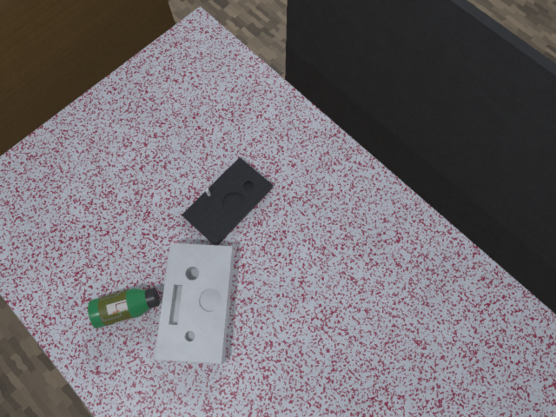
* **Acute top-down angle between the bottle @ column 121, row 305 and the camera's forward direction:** 74°
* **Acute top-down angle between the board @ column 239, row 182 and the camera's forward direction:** 42°
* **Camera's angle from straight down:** 18°
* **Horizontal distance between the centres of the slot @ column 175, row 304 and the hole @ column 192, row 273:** 5 cm
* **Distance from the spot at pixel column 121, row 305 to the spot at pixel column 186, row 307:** 10 cm
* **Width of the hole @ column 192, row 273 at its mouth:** 2 cm
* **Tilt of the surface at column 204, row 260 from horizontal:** 0°
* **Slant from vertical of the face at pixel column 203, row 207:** 90°
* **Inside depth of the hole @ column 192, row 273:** 2 cm
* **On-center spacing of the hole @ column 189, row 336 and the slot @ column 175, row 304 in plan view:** 5 cm
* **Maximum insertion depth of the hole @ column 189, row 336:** 1 cm
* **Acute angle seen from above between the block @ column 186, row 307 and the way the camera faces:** 3°
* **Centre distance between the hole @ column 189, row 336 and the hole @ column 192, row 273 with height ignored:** 9 cm
